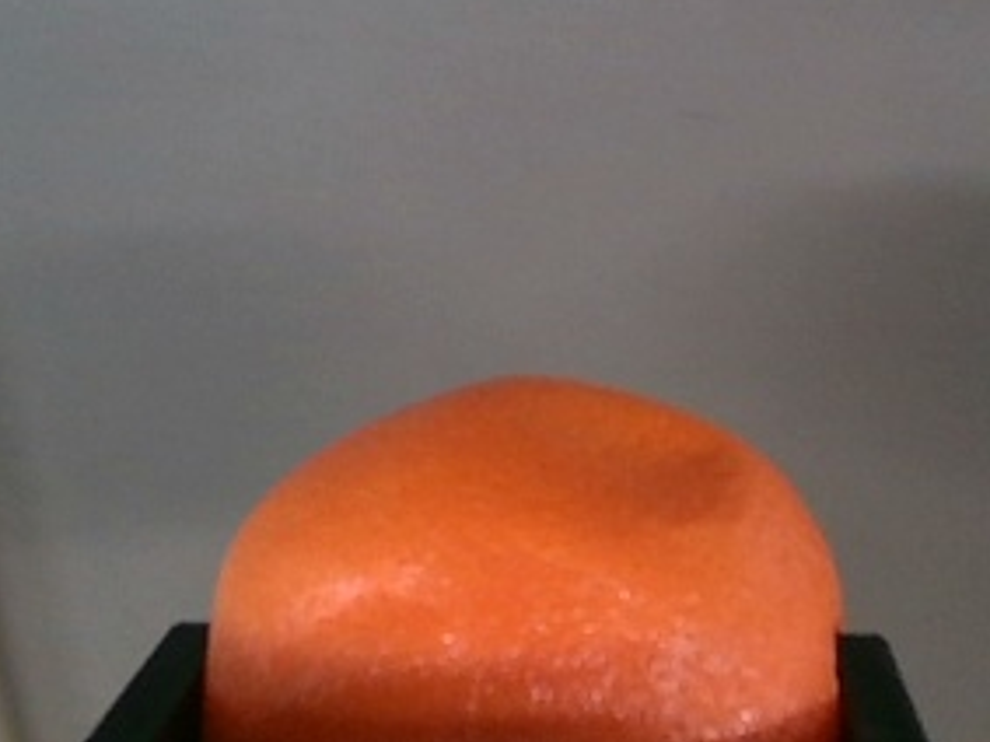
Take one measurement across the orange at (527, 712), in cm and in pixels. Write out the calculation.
Physical size ≈ 6.3 cm
Edges: (208, 712), (834, 712)
Apparent size = 834 - 208 = 626 px
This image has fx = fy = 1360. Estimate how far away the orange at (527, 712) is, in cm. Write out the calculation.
Distance from the camera = focal length × physical size / apparent size = 1360 × 6.3 / 626 = 13.7 cm
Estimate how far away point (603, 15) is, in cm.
29.5
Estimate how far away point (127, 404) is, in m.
0.332
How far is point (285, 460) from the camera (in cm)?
33.3
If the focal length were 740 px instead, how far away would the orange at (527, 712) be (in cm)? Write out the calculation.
Distance from the camera = focal length × physical size / apparent size = 740 × 6.3 / 626 = 7.4 cm
